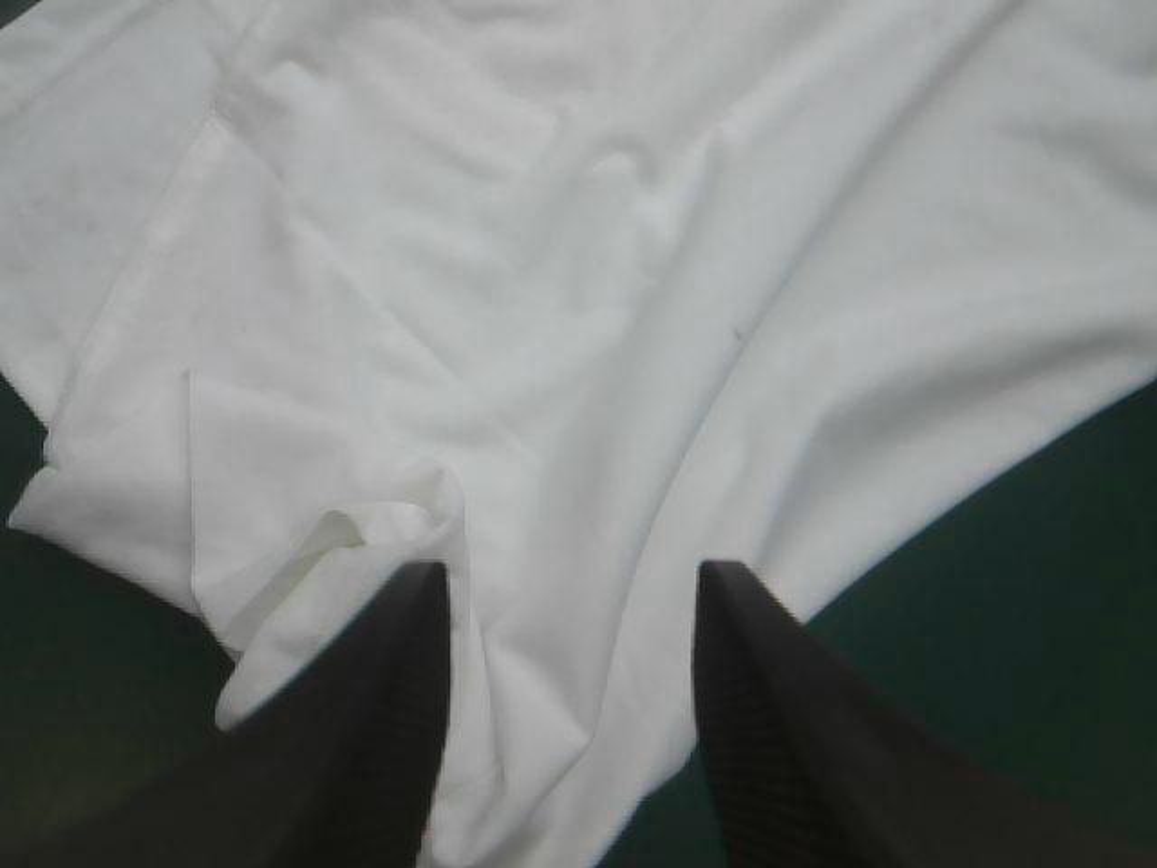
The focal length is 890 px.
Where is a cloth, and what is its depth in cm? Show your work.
Position in the image: (568, 302)
Endpoints: (49, 433), (1058, 433)
Apparent size = 1058 - 49 = 1009 px
Physical size: about 35.5 cm
Depth = focal length * physical size / apparent size = 890 * 35.5 / 1009 = 31.3 cm
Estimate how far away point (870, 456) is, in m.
0.33
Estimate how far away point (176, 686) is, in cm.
28.4
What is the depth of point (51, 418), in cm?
28.6
